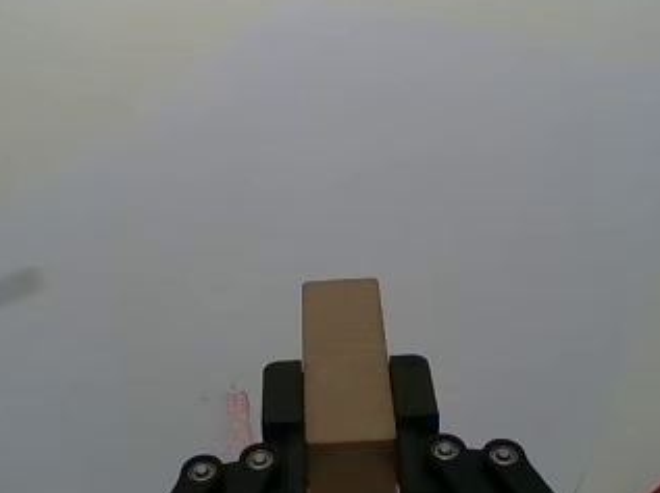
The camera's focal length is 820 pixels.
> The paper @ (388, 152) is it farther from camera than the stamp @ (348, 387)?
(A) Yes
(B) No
A
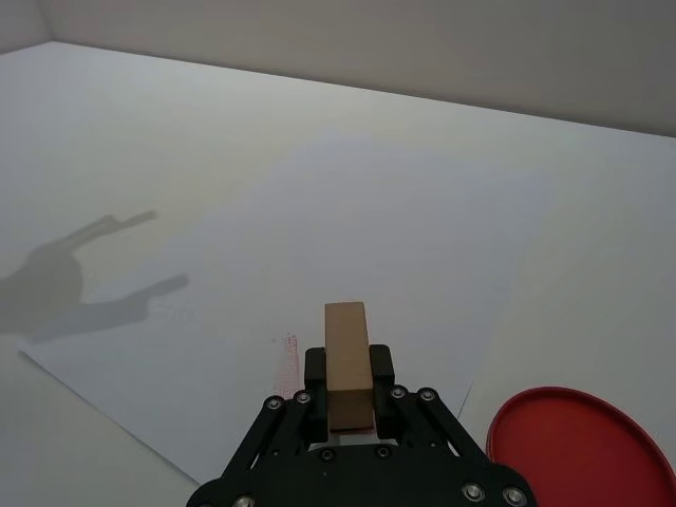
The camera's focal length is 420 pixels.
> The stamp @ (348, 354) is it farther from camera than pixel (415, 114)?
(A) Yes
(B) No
B
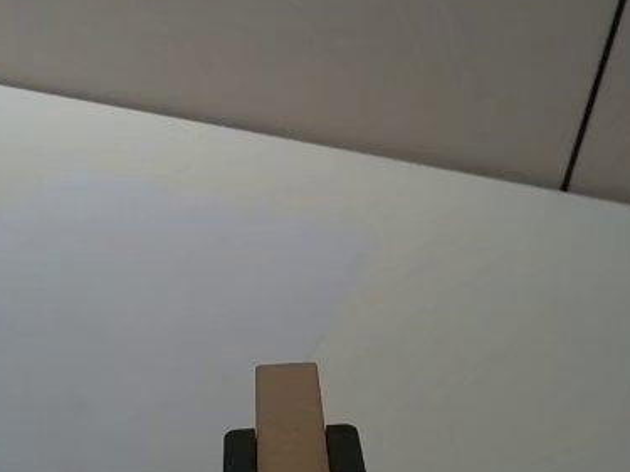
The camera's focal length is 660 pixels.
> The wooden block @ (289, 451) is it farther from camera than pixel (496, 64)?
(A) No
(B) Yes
A
